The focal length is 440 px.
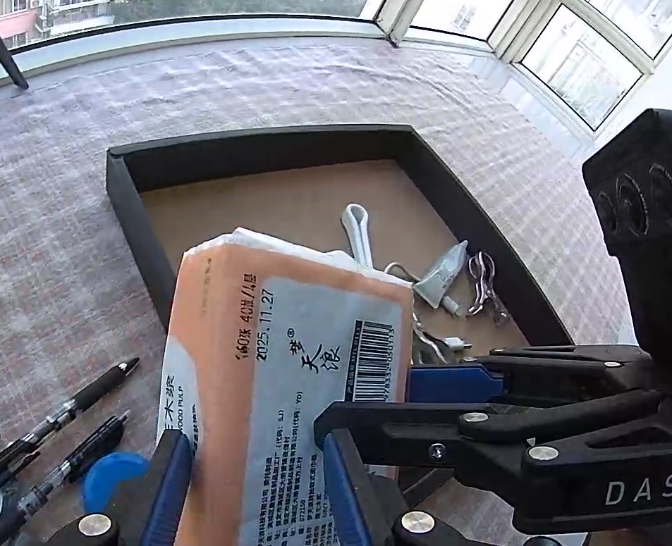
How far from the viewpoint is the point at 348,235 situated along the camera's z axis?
1.302 feet

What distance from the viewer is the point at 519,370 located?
0.525ft

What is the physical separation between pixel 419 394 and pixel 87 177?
0.319 m

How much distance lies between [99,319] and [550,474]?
27.5 cm

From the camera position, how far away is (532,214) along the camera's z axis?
0.630 m

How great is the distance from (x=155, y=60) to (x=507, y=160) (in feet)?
1.896

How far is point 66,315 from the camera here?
0.249 m

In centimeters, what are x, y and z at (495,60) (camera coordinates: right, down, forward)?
(54.9, -70.6, 125.1)

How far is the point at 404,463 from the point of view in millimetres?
115

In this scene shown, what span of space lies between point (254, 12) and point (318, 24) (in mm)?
140

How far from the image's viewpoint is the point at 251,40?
59.6 centimetres

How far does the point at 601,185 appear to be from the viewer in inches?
6.15

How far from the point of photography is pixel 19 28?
34.2 centimetres

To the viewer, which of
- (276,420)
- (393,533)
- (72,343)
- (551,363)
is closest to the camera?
(393,533)

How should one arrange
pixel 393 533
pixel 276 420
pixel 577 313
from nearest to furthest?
1. pixel 393 533
2. pixel 276 420
3. pixel 577 313

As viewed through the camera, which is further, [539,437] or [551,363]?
[551,363]

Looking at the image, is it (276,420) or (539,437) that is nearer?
(539,437)

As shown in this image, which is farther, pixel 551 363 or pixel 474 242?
pixel 474 242

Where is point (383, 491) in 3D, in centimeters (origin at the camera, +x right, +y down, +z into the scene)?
(1.3, 5.0, 9.1)

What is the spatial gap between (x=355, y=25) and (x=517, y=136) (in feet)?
1.299

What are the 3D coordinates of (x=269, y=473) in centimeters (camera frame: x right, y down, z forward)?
(-1.8, 5.8, 11.5)

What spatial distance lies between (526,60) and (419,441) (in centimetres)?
161.6

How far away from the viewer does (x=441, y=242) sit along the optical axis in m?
0.463
